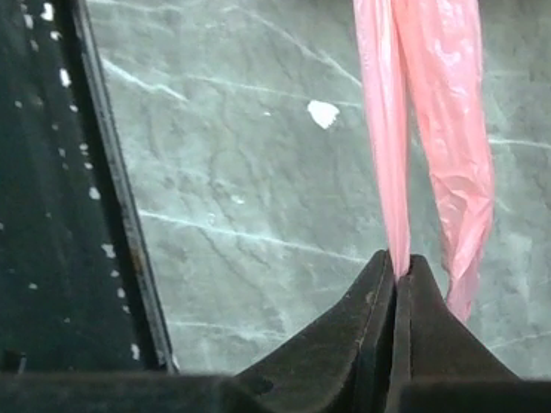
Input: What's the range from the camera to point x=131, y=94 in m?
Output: 0.237m
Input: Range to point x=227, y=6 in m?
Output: 0.223m
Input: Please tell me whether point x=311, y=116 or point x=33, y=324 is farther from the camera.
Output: point x=33, y=324
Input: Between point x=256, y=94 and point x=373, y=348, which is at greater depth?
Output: point x=256, y=94
